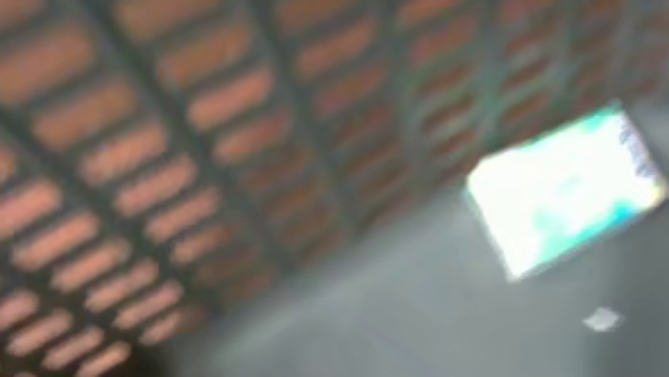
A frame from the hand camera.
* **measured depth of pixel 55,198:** 239 millimeters
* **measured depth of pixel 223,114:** 243 millimeters
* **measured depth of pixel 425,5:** 243 millimeters
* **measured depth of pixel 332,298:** 347 millimeters
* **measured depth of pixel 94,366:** 330 millimeters
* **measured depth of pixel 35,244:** 251 millimeters
